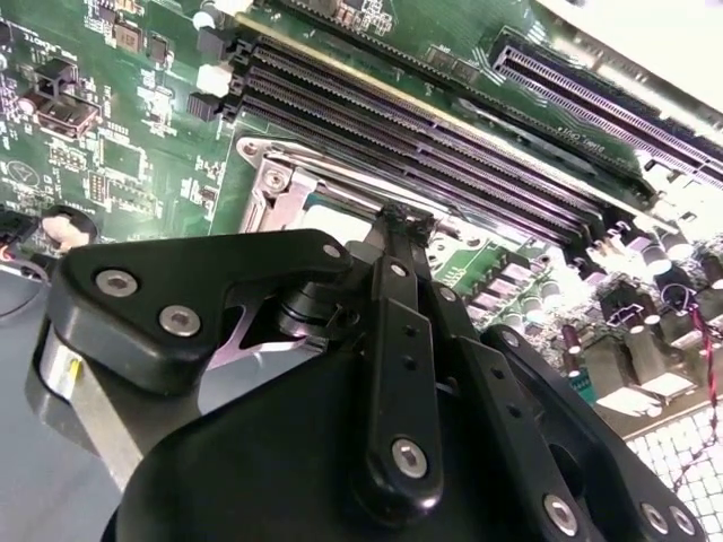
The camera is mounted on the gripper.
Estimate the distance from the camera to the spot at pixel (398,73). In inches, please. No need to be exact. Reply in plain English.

It's roughly 5 in from the lens.

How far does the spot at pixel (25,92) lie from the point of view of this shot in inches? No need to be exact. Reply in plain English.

Depth: 6 in.

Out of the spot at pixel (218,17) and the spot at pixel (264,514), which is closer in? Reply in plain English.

It's the spot at pixel (264,514).

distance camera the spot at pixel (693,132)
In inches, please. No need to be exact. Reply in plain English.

It's roughly 5 in from the lens.

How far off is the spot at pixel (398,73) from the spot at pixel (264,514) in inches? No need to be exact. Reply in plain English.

Looks like 4 in.

